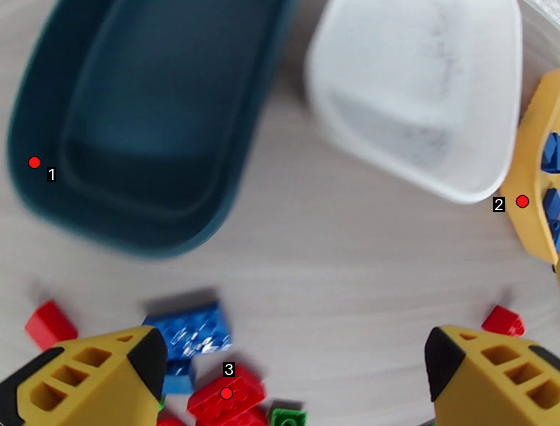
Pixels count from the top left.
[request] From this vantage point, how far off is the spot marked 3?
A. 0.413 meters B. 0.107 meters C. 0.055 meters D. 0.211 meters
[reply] D
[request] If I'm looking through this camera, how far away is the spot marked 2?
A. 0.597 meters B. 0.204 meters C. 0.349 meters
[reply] B
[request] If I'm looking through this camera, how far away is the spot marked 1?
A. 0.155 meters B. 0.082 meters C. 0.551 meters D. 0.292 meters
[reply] A
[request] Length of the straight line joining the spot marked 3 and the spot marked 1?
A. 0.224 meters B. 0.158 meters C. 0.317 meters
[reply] A
